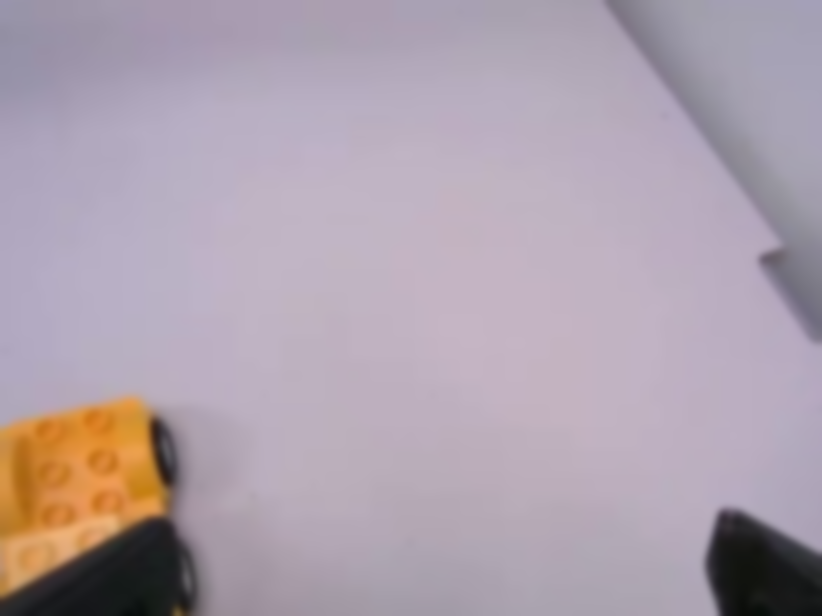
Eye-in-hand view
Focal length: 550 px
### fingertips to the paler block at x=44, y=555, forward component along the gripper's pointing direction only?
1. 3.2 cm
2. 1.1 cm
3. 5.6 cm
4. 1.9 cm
3

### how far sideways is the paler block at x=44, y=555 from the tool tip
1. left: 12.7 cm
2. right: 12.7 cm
1

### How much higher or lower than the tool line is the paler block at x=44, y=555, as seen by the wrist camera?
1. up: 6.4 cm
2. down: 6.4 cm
2

